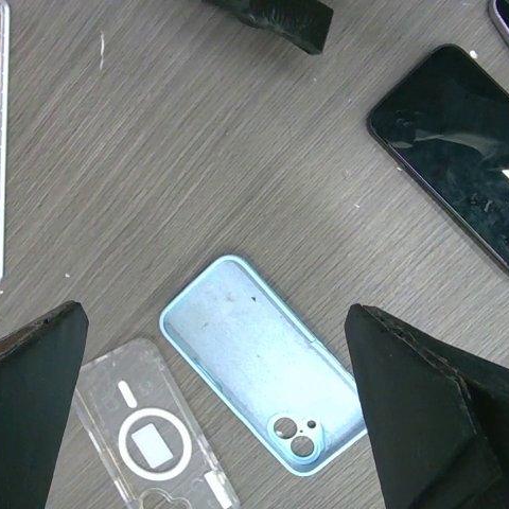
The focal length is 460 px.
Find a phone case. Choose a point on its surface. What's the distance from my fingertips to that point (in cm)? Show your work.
Where the fingertips would meet: at (222, 312), depth ≈ 14.9 cm
Phone case: at (230, 326), depth ≈ 31.7 cm
Ahead = object depth - fingertip depth = 31.7 - 14.9 = 16.8 cm
Right of the fingertips ≈ 0.2 cm
Down from the fingertips ≈ 3.0 cm
Straight-line distance = √(ahead² + right² + down²) = √(16.8² + 0.2² + 3.0²) = 17.1 cm
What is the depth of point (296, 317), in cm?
30.9
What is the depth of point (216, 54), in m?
0.303
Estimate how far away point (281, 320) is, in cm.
31.1
